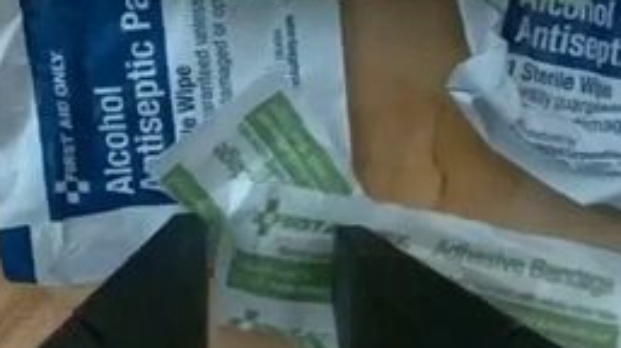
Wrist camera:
1. Compute the depth of the green-printed strip near (518, 286) in camera coordinates.
12.2cm
2. Camera-to-pixel (581, 80) range?
11.1cm
3. Pixel (409, 262) is how far from the camera?
9.6cm
4. Along the viewing direction, how far away is pixel (346, 184)?
11.3cm
5. If I'm looking through this camera, how far away is pixel (525, 66)?
11.0cm
6. What's the range from the camera to pixel (496, 131)?
11.3cm
